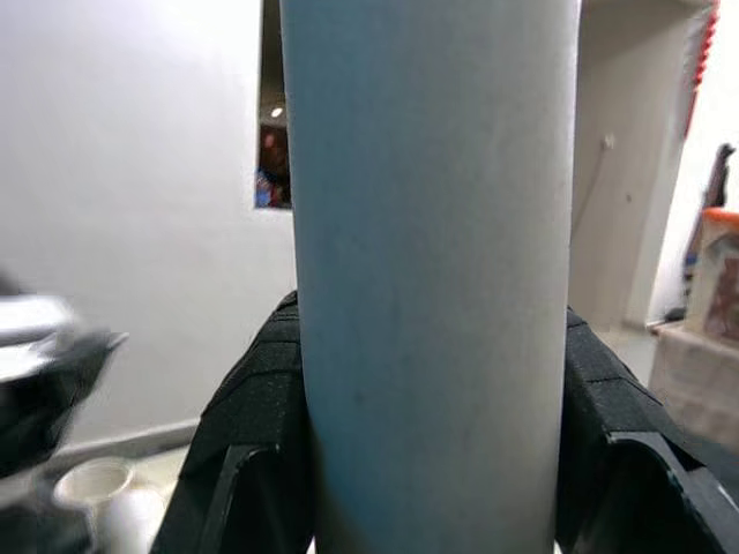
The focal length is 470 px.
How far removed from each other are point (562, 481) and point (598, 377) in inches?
0.63

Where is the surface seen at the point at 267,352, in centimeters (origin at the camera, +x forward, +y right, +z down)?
(7.2, -1.6, 1.3)

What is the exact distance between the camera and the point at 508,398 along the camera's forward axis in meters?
0.06

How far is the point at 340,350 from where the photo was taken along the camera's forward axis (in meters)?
0.06

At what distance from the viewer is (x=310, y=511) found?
0.216ft

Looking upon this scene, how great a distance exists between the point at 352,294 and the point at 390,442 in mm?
19

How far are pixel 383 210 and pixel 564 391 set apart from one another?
1.51 inches

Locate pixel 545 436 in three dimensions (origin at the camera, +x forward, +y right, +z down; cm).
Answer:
(6.1, 2.3, 2.3)

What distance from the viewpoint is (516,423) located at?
58 millimetres

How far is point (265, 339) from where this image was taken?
0.244 feet

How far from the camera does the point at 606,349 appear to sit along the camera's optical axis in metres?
0.07

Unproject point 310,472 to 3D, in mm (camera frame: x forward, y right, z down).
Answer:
(66, -9, 30)

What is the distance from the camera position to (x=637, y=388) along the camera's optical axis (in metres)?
0.06

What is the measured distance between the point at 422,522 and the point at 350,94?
0.06 metres

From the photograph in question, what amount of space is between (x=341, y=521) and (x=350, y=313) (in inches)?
1.19

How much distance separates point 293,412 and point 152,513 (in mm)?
404

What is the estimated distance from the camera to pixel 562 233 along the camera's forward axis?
6.2 cm

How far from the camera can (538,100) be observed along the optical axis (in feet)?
0.18
